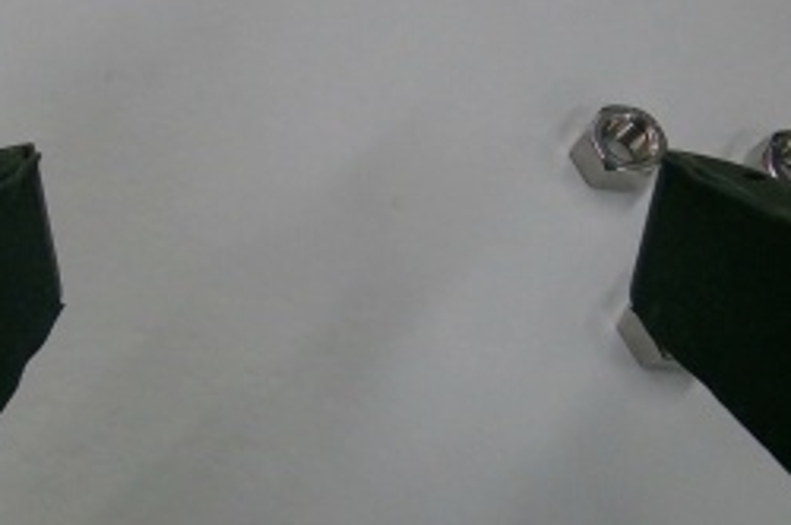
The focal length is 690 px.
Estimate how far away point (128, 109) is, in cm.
19.7
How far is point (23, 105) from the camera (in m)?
0.20
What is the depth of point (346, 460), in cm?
16.5
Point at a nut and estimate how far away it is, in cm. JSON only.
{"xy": [615, 156], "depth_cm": 18.4}
